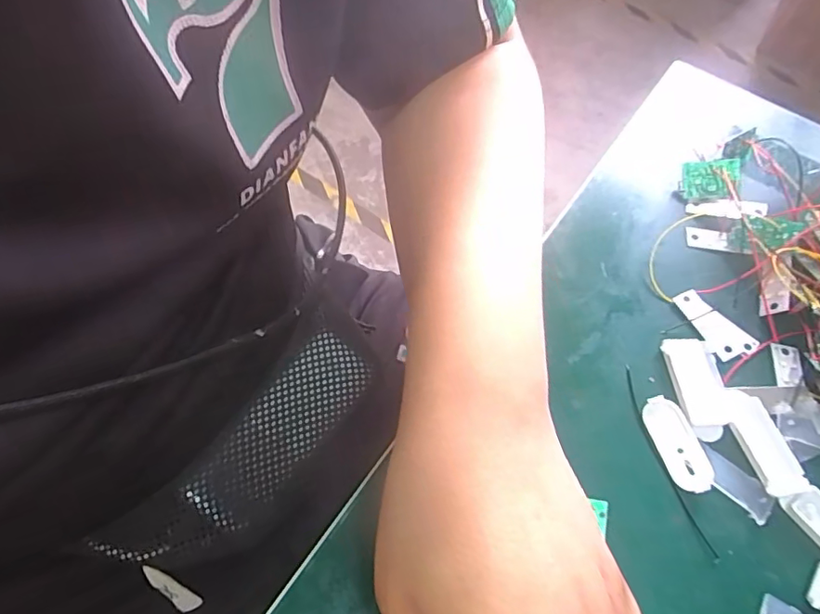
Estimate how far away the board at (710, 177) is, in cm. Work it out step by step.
Endpoints: (679, 184), (741, 177)
Physical size ≈ 4.2 cm
Size in pixels = √((741 − 679)² + (184 − 177)²) = 62 px
Focal length ≈ 550 px
Depth = focal length × physical size ÷ size in pixels = 550 × 4.2 ÷ 62 = 37.3 cm
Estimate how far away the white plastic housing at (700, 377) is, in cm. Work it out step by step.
Endpoints: (682, 339), (713, 426)
Physical size ≈ 5.1 cm
Size in pixels = √((713 − 682)² + (426 − 339)²) = 92 px
Depth = focal length × physical size ÷ size in pixels = 550 × 5.1 ÷ 92 = 30.5 cm
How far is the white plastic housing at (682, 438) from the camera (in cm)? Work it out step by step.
Endpoints: (653, 397), (702, 493)
Physical size ≈ 5.6 cm
Size in pixels = √((702 − 653)² + (493 − 397)²) = 108 px
Depth = focal length × physical size ÷ size in pixels = 550 × 5.6 ÷ 108 = 28.5 cm
